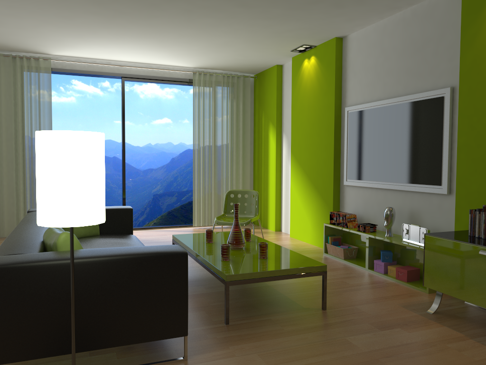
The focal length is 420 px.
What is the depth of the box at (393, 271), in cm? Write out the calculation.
Edges: (388, 265), (403, 265)
Actual span ≈ 14.4 cm
Span in the image = 403 - 388 = 15 px
Depth = focal length * actual span / span in the image = 420 * 14.4 / 15 = 403.2 cm
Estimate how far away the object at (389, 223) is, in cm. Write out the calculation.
Edges: (389, 207), (389, 237)
Actual span ≈ 30.0 cm
Span in the image = 237 - 207 = 30 px
Depth = focal length * actual span / span in the image = 420 * 30.0 / 30 = 420.0 cm
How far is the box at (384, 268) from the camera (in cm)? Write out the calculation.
Edges: (373, 261), (396, 263)
Actual span ≈ 22.9 cm
Span in the image = sqrt((396 - 373)^2 + (263 - 261)^2) = 23 px
Depth = focal length * actual span / span in the image = 420 * 22.9 / 23 = 418.2 cm
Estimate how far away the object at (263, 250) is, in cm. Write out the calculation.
Edges: (263, 242), (263, 259)
Actual span ≈ 13.7 cm
Span in the image = 259 - 242 = 17 px
Depth = focal length * actual span / span in the image = 420 * 13.7 / 17 = 338.5 cm
